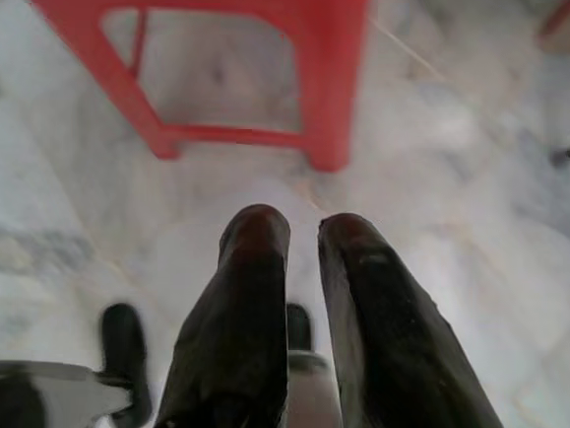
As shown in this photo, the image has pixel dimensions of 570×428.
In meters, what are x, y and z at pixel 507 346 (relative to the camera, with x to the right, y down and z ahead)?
(0.358, 0.213, 0.644)

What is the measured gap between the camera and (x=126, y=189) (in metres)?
0.676

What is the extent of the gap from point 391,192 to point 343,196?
81 mm

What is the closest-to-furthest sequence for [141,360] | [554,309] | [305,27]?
[305,27]
[141,360]
[554,309]

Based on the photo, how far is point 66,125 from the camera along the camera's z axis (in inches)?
27.19

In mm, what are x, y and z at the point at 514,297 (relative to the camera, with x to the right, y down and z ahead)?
(373, 135, 648)

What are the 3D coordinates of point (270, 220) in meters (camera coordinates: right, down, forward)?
(-0.003, 0.001, 0.088)

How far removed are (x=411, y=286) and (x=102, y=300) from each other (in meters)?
0.693

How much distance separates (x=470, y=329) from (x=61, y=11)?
2.256 feet

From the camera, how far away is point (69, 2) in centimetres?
32.6

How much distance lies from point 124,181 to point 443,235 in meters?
0.546

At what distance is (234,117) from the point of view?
0.683 m

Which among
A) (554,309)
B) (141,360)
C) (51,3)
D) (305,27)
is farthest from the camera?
(554,309)

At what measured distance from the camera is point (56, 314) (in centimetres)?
66.5

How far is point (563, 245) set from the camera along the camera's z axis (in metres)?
0.651

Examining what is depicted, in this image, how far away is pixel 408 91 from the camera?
0.672 metres

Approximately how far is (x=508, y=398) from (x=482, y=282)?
7.31 inches

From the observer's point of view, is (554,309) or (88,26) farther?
(554,309)

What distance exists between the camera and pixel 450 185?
0.659 meters

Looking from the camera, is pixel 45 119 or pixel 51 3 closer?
pixel 51 3

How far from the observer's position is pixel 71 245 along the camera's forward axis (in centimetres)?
67.3

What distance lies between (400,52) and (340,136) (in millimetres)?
282
